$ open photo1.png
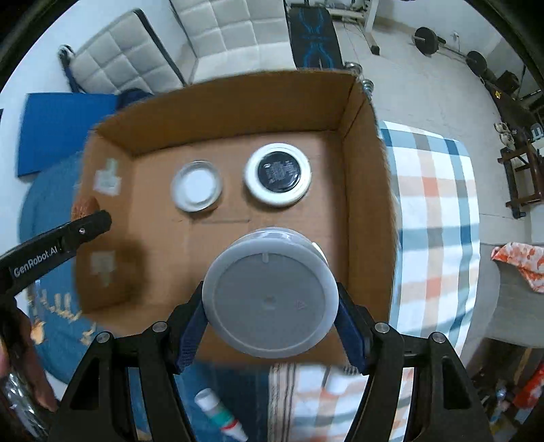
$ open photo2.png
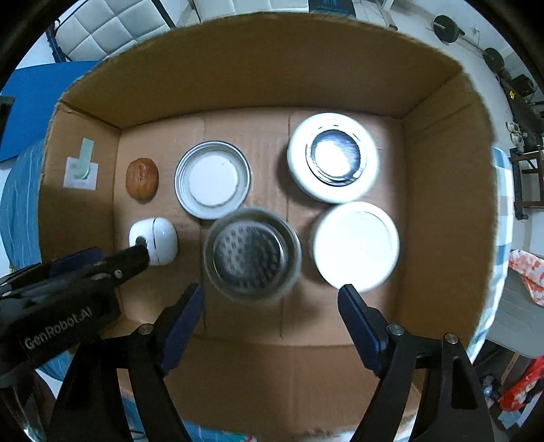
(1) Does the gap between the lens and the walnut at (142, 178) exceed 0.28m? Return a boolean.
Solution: False
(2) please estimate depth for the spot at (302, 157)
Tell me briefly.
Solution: 0.137m.
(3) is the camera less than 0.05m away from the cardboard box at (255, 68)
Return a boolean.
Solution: False
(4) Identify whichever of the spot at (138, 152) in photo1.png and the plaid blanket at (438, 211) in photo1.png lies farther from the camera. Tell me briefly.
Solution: The spot at (138, 152) in photo1.png.
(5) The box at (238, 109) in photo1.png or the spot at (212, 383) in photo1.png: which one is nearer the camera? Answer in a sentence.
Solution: The box at (238, 109) in photo1.png sits closer.
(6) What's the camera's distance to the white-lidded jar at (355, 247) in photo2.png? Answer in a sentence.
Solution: I'd estimate 0.134m.
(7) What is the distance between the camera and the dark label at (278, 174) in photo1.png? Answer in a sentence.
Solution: Its depth is about 0.219m.
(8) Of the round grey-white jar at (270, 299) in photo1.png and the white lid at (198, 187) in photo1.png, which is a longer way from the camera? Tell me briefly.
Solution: Probably the white lid.
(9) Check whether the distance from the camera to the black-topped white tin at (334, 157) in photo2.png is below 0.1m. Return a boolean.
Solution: False
